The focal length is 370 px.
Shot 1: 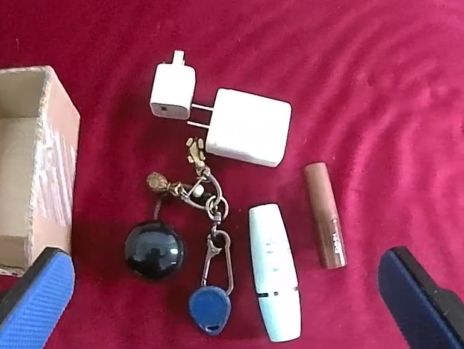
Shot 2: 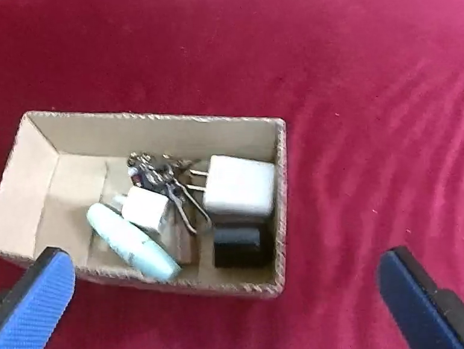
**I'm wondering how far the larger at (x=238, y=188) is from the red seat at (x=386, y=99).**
About 17.5 centimetres.

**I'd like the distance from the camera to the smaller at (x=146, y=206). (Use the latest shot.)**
Around 27.5 centimetres.

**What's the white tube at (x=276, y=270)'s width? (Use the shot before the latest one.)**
The white tube at (x=276, y=270): about 2.6 centimetres.

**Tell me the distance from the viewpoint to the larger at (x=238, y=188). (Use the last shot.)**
It's 27.2 centimetres away.

